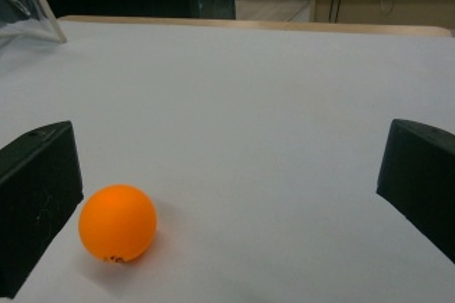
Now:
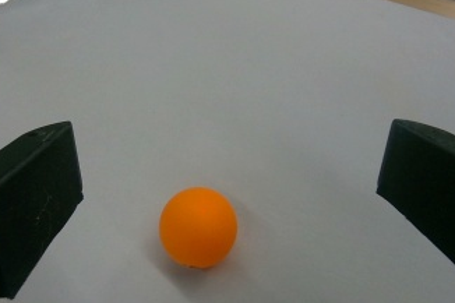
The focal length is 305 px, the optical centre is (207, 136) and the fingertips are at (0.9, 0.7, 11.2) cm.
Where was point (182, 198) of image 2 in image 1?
[98, 196]
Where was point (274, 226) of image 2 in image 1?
[198, 215]
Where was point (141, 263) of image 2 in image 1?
[72, 277]
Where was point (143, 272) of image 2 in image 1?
[71, 285]
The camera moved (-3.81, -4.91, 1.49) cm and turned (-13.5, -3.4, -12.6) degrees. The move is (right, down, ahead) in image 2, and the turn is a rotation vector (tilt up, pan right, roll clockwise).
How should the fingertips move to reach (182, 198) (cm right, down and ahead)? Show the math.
Match in image 1: (98, 196)
Lens distortion: small
Without the rotation = (98, 196) rotated by (13.5, 3.4, 12.6) degrees = (117, 101)
Parallax in y = 101 − 198 = -97 px
Pixels from centre = 101 − 136 = -35 px
Depth = (focal length × move down − pixels from centre × move ahead) ÷ parallax = (305 × (-4.91) − (-35) × 1.49) ÷ (-97) = (-1497.55 − (-52.15)) ÷ (-97) = -1445.4 ÷ (-97) = 14.9 cm
Right of the camera = (x − centre x) × depth ÷ focal length = (182 − 207) × 14.9 ÷ 305 = -1.2 cm
Down from the camera = (y − centre y) × depth ÷ focal length = (198 − 136) × 14.9 ÷ 305 = 3.0 cm
From the fingertips = (right, down, depth) − fingertips = (-1.2, 3.0, 14.9) − (0.9, 0.7, 11.2) = (-2.1, 2.3, 3.7) cm
Is that point where the fingertips would close? no
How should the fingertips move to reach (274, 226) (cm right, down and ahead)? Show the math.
Match in image 1: (198, 215)
Lens distortion: small
Without the rotation = (198, 215) rotated by (13.5, 3.4, 12.6) degrees = (207, 140)
Parallax in y = 140 − 226 = -86 px
Pixels from centre = 140 − 136 = 4 px
Depth = (focal length × move down − pixels from centre × move ahead) ÷ parallax = (305 × (-4.91) − 4 × 1.49) ÷ (-86) = (-1497.55 − 5.96) ÷ (-86) = -1503.51 ÷ (-86) = 17.5 cm
Right of the camera = (x − centre x) × depth ÷ focal length = (274 − 207) × 17.5 ÷ 305 = 3.8 cm
Down from the camera = (y − centre y) × depth ÷ focal length = (226 − 136) × 17.5 ÷ 305 = 5.2 cm
From the fingertips = (right, down, depth) − fingertips = (3.8, 5.2, 17.5) − (0.9, 0.7, 11.2) = (2.9, 4.5, 6.3) cm
Is that point where the fingertips would close? no
